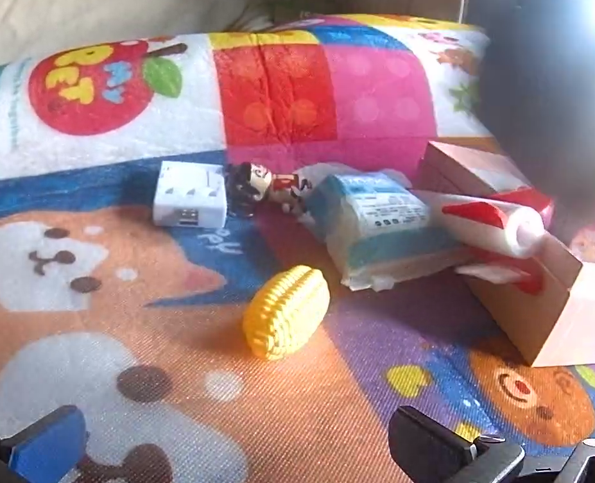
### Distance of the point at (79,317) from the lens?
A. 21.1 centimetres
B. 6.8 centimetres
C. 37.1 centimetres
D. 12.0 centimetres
A

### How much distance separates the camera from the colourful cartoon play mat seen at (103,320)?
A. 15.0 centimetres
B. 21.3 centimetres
B

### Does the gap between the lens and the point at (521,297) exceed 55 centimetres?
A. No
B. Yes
A

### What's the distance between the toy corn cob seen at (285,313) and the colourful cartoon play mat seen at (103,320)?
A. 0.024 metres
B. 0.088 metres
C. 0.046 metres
B

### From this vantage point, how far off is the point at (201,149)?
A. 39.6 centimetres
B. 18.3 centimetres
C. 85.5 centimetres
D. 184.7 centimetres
A

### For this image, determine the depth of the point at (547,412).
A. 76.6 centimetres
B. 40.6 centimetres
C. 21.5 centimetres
C

